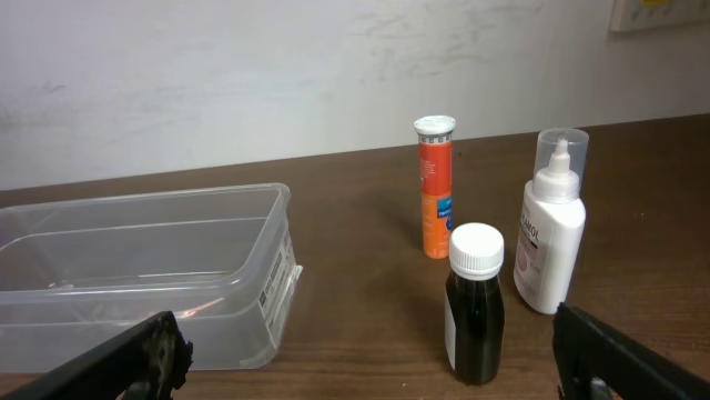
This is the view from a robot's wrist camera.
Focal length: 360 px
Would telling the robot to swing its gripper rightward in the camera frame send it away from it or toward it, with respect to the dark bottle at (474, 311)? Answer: toward it
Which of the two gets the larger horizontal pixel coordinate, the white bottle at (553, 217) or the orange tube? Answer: the white bottle
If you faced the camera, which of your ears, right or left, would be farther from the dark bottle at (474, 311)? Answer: right
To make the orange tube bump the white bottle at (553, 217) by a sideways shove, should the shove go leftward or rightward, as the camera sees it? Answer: rightward
